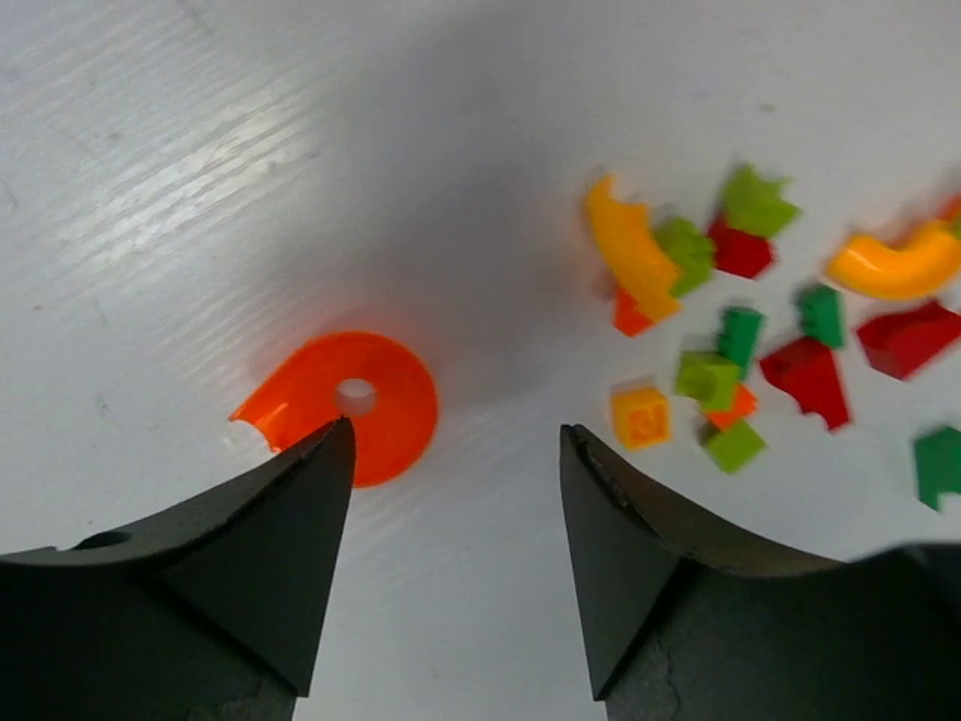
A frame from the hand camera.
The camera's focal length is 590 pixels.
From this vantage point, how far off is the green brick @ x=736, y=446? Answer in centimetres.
19.8 cm.
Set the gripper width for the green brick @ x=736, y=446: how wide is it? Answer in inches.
0.7 in.
